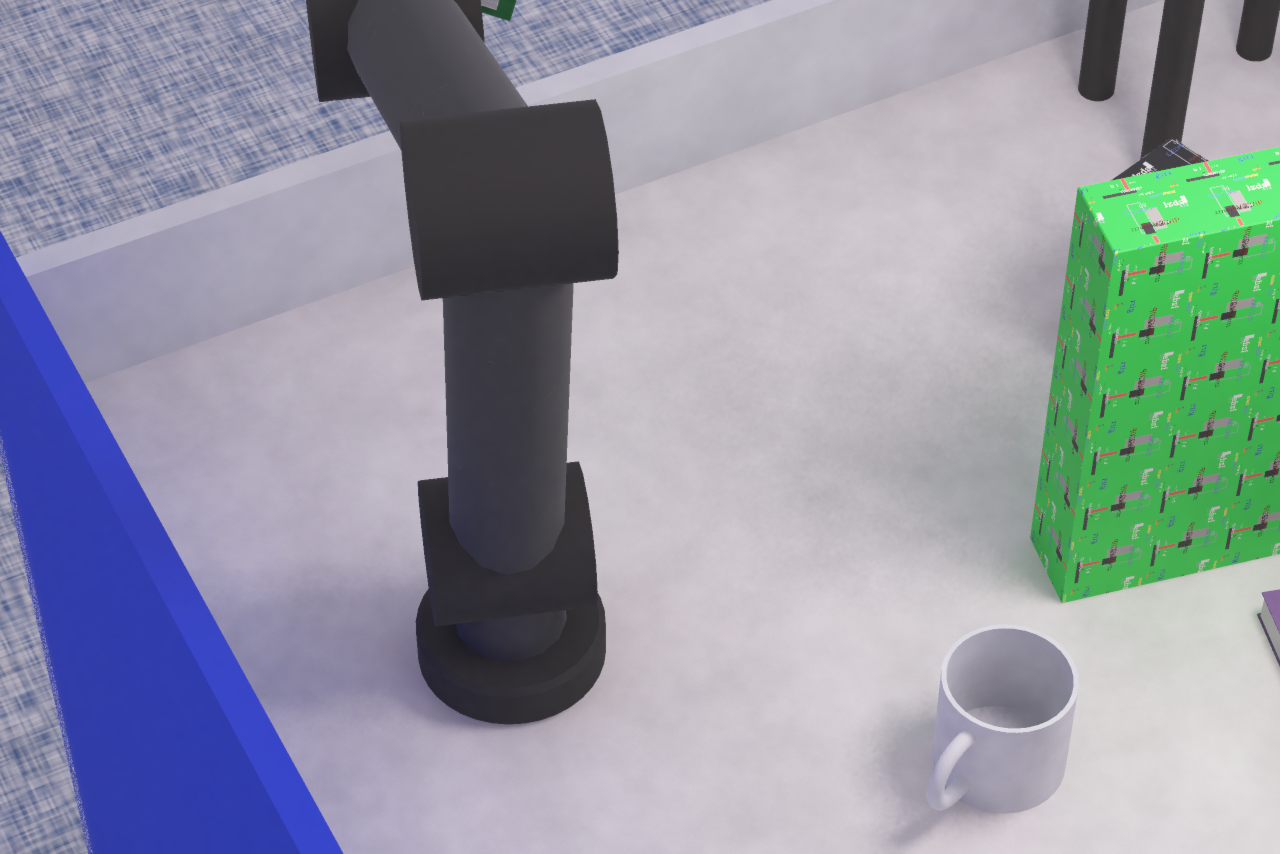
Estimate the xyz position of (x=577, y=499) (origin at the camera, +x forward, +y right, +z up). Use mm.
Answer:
(1892, -37, -43)

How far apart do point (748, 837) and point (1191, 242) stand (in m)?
0.438

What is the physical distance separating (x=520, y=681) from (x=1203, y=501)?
439mm

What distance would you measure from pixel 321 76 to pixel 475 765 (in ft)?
1.409

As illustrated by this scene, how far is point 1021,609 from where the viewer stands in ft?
6.649

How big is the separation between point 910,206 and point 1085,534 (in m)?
0.378

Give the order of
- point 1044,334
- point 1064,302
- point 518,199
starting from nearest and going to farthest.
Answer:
point 518,199, point 1064,302, point 1044,334

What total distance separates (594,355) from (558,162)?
24.94 inches

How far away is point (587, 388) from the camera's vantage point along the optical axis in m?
2.157

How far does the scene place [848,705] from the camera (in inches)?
77.76

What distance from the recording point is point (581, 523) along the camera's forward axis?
188.7cm

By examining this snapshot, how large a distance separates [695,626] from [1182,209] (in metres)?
0.417

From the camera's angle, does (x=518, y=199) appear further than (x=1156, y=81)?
No

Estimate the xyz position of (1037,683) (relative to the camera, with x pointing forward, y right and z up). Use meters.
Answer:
(1.941, 0.241, -0.155)

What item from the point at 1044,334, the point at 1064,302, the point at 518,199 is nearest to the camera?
the point at 518,199

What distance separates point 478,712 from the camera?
77.04 inches

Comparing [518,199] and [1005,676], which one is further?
[1005,676]

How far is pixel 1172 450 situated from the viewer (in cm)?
194.7

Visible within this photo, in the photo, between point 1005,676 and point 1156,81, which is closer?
point 1005,676

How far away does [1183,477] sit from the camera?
1969 mm

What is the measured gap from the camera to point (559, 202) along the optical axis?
5.078 ft

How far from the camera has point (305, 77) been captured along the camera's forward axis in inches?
131.58

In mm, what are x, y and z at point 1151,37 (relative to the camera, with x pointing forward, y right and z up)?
(2401, 383, 292)
